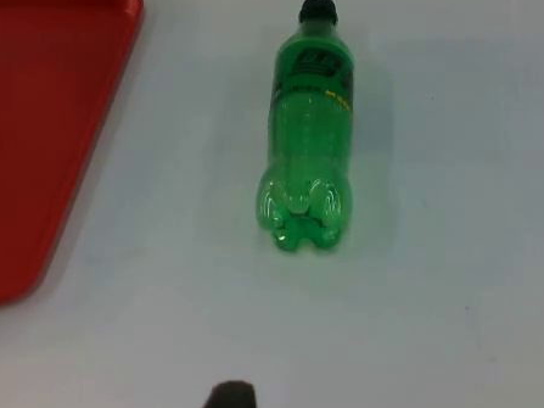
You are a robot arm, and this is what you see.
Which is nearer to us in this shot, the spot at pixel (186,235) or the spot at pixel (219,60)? The spot at pixel (186,235).
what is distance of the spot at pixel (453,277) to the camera Roughly 0.46 m.
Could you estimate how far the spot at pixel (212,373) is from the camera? Roughly 0.43 m.
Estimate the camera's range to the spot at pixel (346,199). Roughly 0.47 m.
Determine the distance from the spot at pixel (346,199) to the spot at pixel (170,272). Roughly 0.12 m.
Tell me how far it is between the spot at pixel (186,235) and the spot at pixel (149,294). Roughly 0.05 m.
